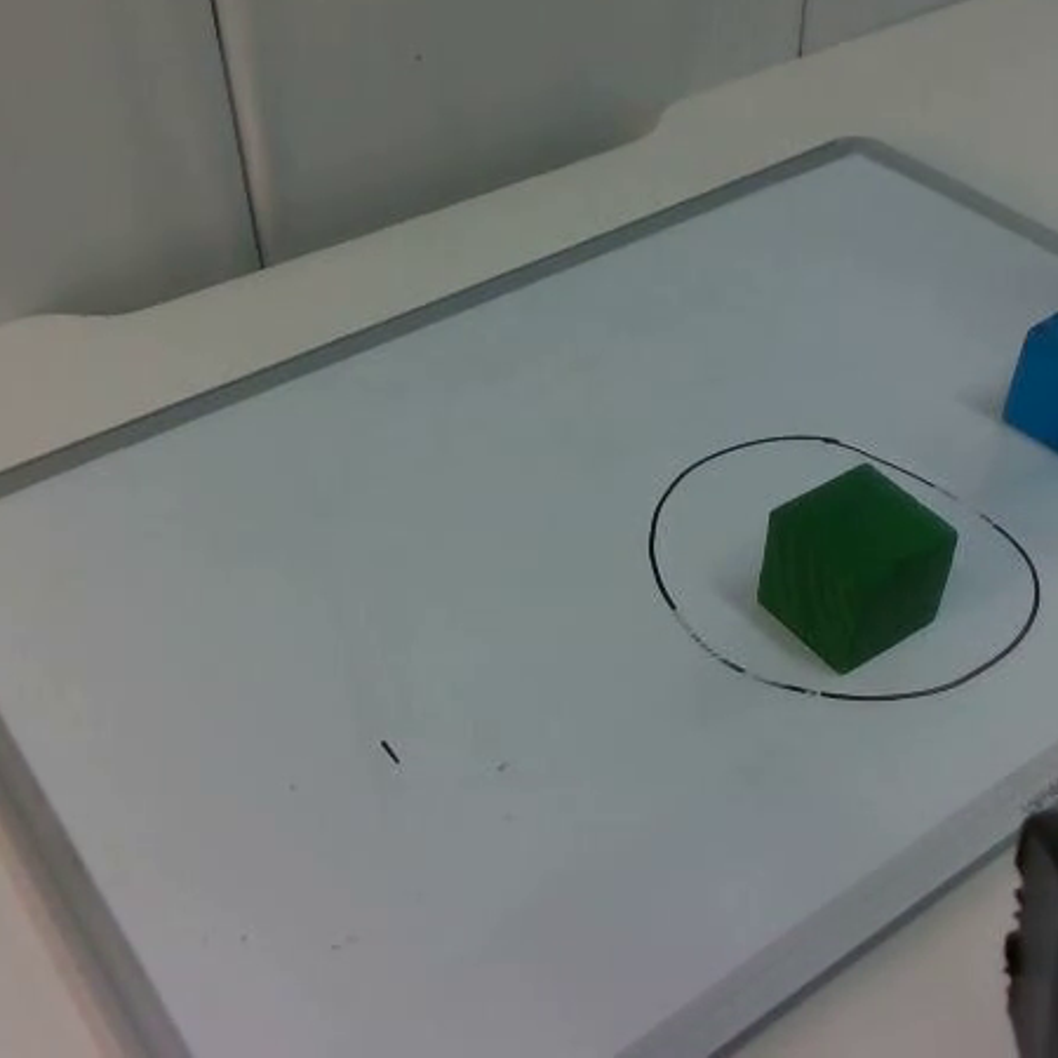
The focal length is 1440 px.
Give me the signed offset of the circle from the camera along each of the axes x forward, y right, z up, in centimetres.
(59.1, 6.6, -0.3)
